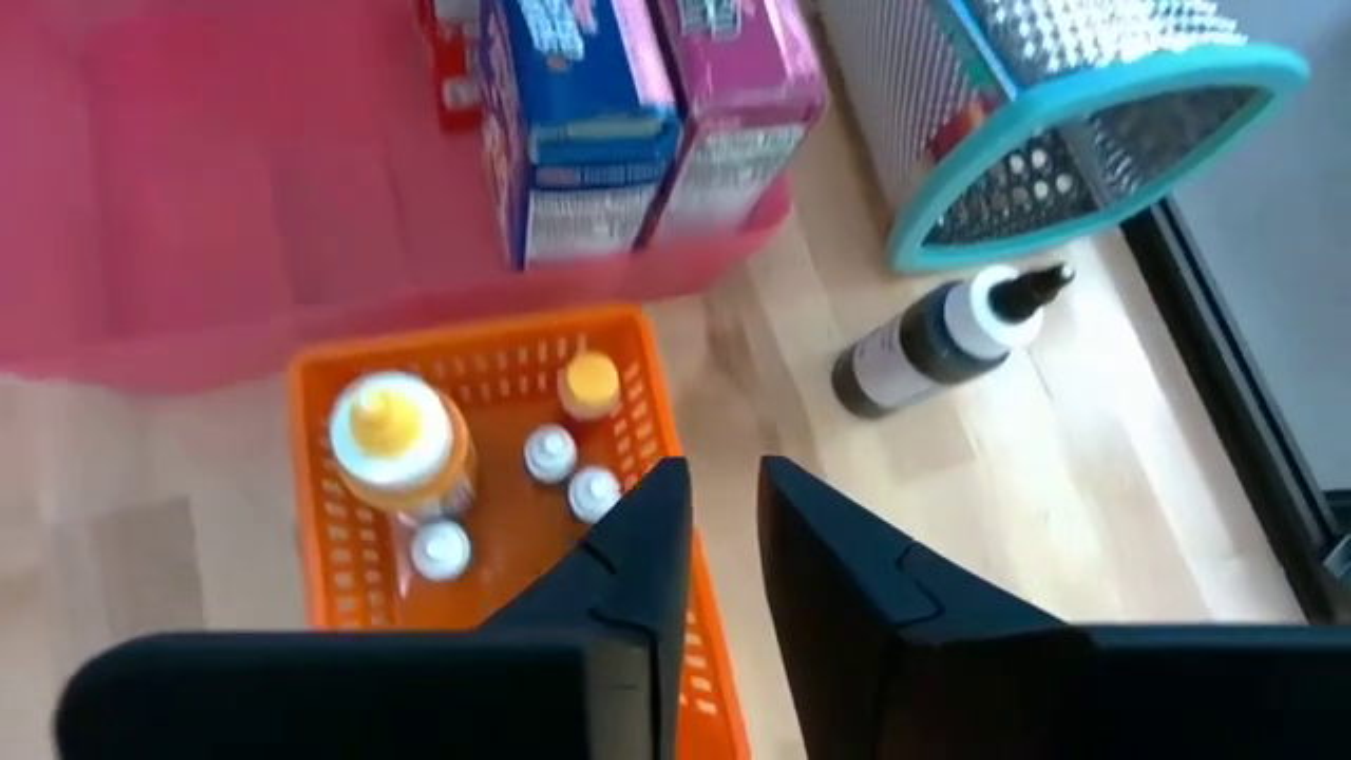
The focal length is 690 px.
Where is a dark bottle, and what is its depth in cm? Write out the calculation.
Position in the image: (950, 338)
Edge pixels: (933, 289), (976, 376)
Apparent size = √((976 − 933)² + (376 − 289)²) = 97 px
True size ≈ 3.3 cm
Distance = focal length × true size / apparent size = 690 × 3.3 / 97 = 23.5 cm
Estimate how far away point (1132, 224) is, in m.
0.359
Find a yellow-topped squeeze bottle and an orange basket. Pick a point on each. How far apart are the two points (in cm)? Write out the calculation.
Yellow-topped squeeze bottle: at (402, 442), depth ≈ 16.0 cm
Orange basket: at (490, 362), depth ≈ 23.5 cm
Offset in the image plane ≈ 2.0 cm
Depth offset = 23.5 − 16.0 = 7.5 cm
Distance = √(offset in the image plane² + depth offset²) = √(2.0² + 7.5²) = 7.8 cm
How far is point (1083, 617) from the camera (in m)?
0.297
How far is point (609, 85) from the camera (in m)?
0.170
